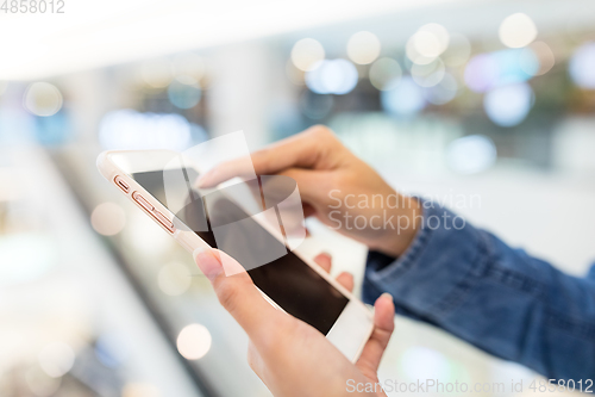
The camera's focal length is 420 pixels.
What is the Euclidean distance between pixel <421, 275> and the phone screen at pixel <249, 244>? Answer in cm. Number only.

10.4

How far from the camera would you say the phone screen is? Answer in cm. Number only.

17.8

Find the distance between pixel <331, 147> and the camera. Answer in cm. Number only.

22.5

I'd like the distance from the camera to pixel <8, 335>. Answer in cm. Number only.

25.0

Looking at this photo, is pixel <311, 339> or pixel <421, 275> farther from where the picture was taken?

pixel <421, 275>

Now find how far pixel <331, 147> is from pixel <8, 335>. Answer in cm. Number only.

21.9

